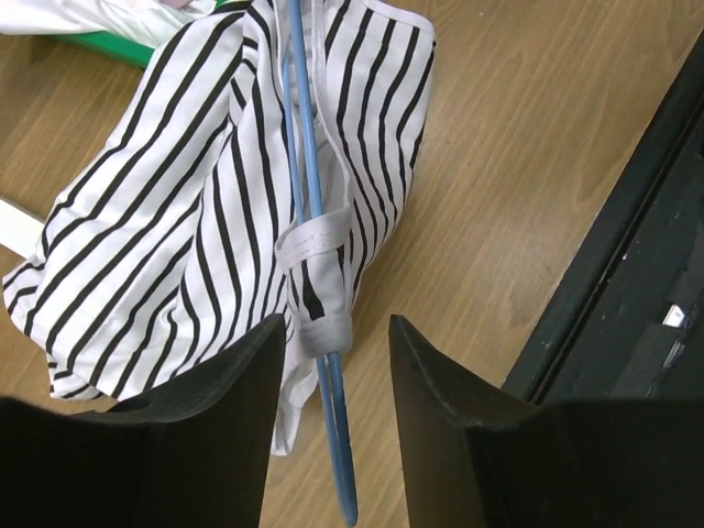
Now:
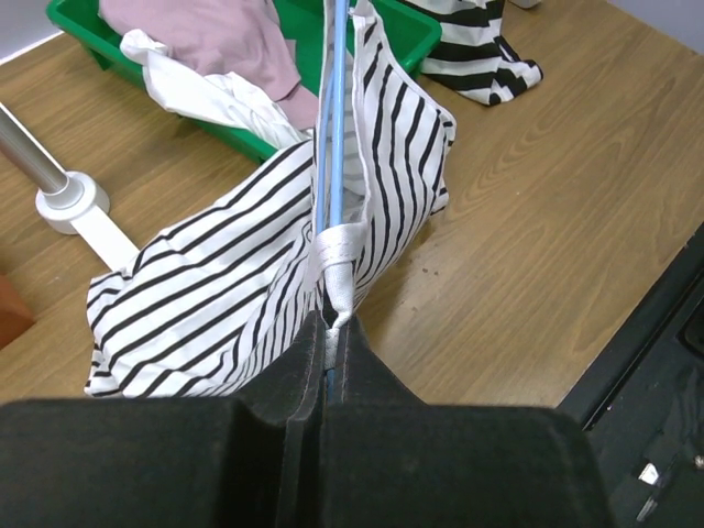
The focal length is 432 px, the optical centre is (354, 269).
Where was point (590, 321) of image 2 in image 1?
[592, 161]
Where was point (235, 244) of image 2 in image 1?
[152, 188]
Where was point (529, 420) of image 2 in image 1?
on the gripper
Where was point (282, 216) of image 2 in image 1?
[192, 140]
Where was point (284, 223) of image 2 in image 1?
[199, 148]
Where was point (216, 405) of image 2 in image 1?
on the gripper
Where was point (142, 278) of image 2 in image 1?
[57, 265]
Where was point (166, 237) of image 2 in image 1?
[65, 204]
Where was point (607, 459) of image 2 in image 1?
[627, 312]
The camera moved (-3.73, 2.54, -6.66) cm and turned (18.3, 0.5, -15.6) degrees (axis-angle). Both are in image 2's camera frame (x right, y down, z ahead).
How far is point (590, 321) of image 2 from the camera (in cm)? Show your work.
In image 1: (592, 161)
Lens distortion: small
With the camera's turn undone = (592, 161) rotated by (-18.3, -0.5, 15.6) degrees = (588, 366)
Parallax in y = 366 − 321 = 45 px
Pixels from centre = 366 − 269 = 97 px
Depth = (focal length × move down − pixels from centre × move ahead) ÷ parallax = (432 × 2.54 − 97 × (-6.66)) ÷ 45 = (1097.28 − (-646.02)) ÷ 45 = 1743.3 ÷ 45 = 38.7 cm
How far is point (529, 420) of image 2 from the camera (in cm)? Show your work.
In image 1: it moves with the camera, so can't triangulate
Depth by eye ≈ 3.2 cm
